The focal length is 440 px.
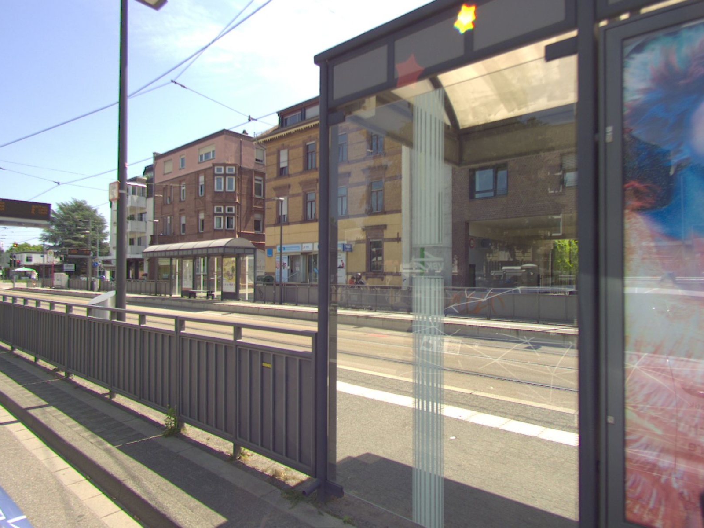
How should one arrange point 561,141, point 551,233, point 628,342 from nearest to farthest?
point 561,141
point 628,342
point 551,233

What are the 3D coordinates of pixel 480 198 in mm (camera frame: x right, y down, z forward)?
(6915, -3436, 24176)

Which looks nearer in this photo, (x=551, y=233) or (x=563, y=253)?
(x=551, y=233)

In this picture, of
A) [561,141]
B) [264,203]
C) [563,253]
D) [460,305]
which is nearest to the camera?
[561,141]

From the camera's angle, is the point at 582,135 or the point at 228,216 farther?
the point at 228,216

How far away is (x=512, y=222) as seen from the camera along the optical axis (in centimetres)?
2453

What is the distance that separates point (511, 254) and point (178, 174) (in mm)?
33343

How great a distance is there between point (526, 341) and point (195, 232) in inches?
1482

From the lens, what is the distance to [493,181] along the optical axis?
2801 centimetres

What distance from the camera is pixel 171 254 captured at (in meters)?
22.5

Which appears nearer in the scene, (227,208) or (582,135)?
(582,135)

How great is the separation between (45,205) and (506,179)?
20012 mm

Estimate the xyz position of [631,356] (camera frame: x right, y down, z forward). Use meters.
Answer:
(5.63, 1.81, 9.18)

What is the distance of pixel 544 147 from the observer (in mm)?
3509

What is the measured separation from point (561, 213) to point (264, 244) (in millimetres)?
28481

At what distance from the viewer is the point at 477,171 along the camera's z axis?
24603mm

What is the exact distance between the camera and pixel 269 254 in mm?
34987

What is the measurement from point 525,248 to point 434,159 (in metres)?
32.6

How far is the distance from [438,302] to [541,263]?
25477 mm

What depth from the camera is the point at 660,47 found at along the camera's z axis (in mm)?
1614

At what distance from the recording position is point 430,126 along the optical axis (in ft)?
7.12

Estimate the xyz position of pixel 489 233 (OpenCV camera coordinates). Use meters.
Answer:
(8.36, -1.80, 27.22)

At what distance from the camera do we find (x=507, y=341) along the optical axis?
10867 mm
